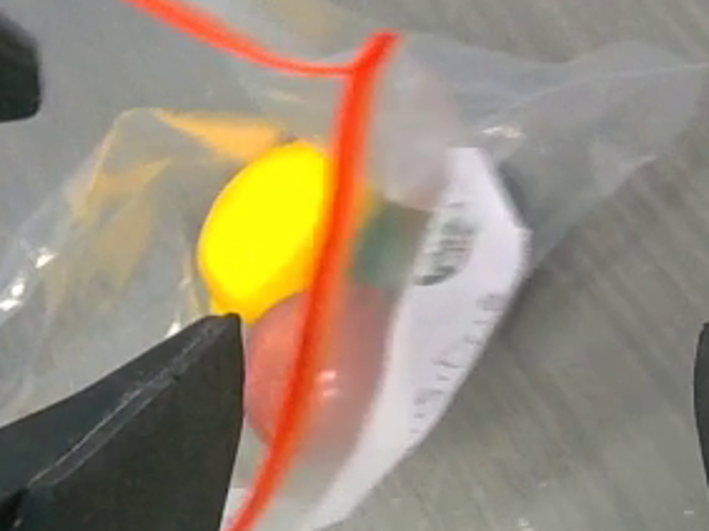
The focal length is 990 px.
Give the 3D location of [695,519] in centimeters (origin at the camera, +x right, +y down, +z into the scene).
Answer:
(12.7, 9.5, 35.7)

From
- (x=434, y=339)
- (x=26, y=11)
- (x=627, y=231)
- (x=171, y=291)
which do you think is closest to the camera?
(x=434, y=339)

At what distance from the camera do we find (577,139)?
1.364ft

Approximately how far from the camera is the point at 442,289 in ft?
0.707

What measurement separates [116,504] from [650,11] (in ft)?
1.233

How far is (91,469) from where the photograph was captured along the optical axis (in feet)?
0.321

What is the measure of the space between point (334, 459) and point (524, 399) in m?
0.191

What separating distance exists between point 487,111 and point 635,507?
0.181 m

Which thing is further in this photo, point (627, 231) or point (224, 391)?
point (627, 231)

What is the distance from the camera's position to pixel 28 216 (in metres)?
0.515

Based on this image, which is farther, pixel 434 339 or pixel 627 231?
pixel 627 231

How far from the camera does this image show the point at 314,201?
1.283 feet

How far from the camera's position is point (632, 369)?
380 millimetres

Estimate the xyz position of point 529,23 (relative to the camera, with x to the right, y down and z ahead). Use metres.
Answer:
(0.080, -0.111, 0.440)

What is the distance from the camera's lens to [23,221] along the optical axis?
0.515 metres

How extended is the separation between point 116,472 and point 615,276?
31.8 centimetres

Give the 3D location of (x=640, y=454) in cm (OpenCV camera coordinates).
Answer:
(11.0, 7.3, 37.0)

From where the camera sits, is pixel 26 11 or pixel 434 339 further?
pixel 26 11

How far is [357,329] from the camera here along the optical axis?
0.643 ft

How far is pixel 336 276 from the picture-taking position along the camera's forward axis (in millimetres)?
181

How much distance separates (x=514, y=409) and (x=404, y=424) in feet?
0.557

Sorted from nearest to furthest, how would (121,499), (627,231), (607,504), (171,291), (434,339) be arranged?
(121,499) → (434,339) → (607,504) → (627,231) → (171,291)

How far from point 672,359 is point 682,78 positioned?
0.121m
